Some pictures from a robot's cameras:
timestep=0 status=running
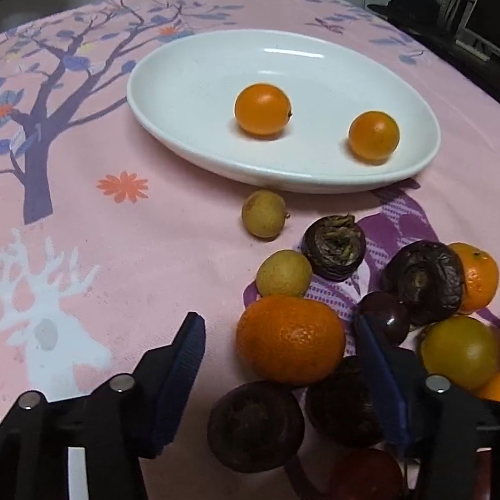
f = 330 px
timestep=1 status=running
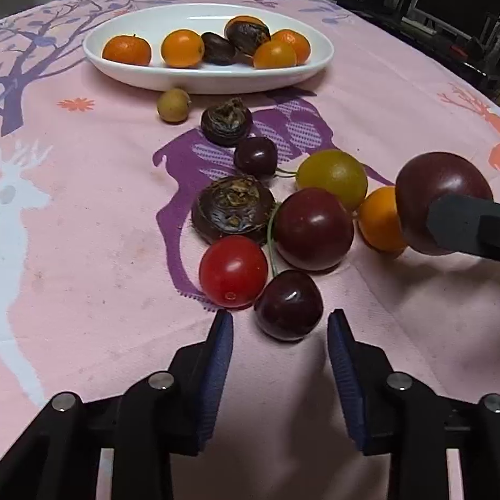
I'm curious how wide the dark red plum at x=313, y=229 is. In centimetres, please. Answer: 3.7
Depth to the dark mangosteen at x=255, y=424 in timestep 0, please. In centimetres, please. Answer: 10.4
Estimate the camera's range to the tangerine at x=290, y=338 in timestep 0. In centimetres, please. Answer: 11.4
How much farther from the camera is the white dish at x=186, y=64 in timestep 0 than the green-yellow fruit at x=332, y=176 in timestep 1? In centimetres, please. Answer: 10.4
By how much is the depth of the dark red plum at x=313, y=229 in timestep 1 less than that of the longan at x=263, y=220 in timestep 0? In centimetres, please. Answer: 3.0
